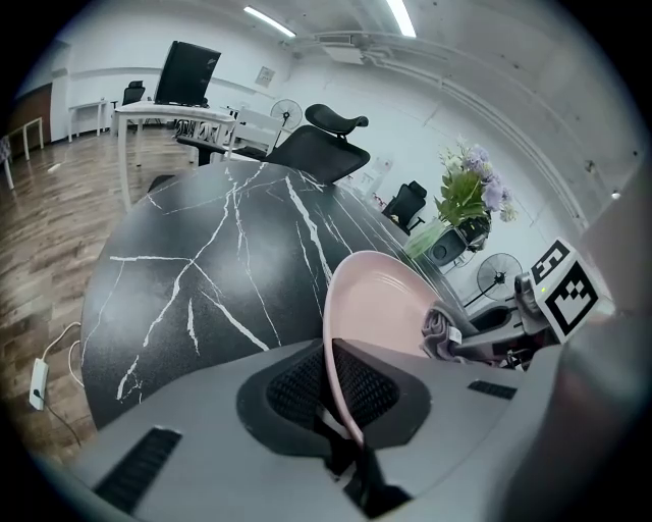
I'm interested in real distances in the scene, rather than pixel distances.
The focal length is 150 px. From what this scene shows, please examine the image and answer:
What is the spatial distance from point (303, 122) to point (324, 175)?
12.087 feet

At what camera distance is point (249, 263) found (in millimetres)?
132

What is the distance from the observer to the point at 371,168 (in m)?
2.44

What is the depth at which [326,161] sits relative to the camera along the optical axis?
63.5 cm

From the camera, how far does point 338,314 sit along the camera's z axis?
0.461 ft

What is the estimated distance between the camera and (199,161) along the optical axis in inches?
22.21

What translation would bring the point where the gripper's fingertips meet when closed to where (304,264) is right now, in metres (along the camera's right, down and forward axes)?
(-0.032, -0.052, 0.058)

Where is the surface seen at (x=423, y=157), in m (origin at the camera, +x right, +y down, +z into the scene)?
(1.647, -1.787, 2.033)

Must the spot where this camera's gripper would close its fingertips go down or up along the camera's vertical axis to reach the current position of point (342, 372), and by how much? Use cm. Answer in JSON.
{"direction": "down", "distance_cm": 2.0}

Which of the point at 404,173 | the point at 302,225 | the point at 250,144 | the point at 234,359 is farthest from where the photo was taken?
the point at 404,173

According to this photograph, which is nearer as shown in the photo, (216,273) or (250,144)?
(216,273)

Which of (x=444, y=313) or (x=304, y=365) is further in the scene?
(x=444, y=313)

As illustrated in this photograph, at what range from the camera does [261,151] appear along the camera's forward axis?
126.0 cm

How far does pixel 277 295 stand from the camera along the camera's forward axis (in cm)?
12.6

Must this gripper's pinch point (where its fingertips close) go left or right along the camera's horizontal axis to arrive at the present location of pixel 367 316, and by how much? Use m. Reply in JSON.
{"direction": "right", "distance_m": 0.036}

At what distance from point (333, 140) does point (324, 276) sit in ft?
2.65

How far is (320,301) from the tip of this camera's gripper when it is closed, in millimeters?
41

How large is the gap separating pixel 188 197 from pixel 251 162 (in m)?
0.23

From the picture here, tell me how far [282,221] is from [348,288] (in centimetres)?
12.6

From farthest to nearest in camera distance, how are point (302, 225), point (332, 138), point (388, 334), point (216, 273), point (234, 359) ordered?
1. point (332, 138)
2. point (302, 225)
3. point (388, 334)
4. point (216, 273)
5. point (234, 359)

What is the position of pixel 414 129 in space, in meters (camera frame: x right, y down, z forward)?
(1.541, -2.327, 1.954)

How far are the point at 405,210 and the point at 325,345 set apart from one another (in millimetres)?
2699

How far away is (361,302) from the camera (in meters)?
0.16

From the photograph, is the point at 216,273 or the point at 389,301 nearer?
the point at 216,273

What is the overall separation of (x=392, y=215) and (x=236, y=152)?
2278mm

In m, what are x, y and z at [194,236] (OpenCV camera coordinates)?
(-0.123, -0.025, 0.117)

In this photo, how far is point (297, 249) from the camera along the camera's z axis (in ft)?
0.59
